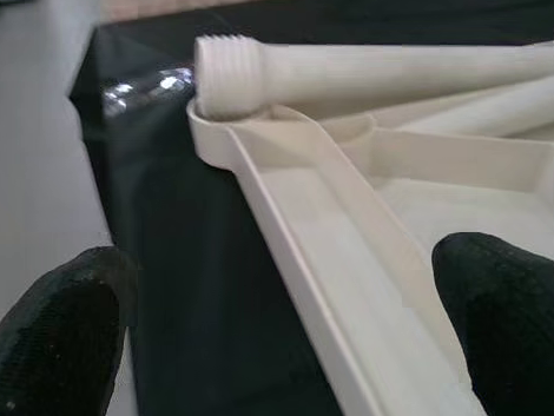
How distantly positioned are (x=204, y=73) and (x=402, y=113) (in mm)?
126

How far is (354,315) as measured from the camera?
204 millimetres

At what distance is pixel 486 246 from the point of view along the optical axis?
0.090 meters

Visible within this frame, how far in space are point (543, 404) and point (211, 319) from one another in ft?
0.544

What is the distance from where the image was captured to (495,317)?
7.8 cm

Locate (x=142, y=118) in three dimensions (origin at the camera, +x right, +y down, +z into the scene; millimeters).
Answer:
(-107, -70, 380)

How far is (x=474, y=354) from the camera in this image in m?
0.087

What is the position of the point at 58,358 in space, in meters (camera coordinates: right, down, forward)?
(-0.031, 0.021, 0.067)

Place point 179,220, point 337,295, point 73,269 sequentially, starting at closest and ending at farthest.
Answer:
point 73,269, point 337,295, point 179,220

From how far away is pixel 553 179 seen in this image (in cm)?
26.3

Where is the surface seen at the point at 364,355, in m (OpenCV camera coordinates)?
(0.034, 0.057, 0.186)

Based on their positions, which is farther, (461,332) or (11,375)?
(461,332)

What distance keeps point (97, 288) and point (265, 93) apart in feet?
0.741

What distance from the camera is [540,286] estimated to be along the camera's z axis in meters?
0.074

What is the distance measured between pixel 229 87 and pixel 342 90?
0.070 metres

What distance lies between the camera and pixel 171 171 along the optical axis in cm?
31.6

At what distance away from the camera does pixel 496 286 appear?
0.079m

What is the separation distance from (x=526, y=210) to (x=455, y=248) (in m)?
0.194

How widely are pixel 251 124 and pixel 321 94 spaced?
47 mm

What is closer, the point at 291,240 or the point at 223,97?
the point at 291,240

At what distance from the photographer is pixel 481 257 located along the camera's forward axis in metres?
0.087

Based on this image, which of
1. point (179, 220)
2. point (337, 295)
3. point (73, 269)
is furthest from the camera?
point (179, 220)

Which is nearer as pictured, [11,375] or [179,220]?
[11,375]
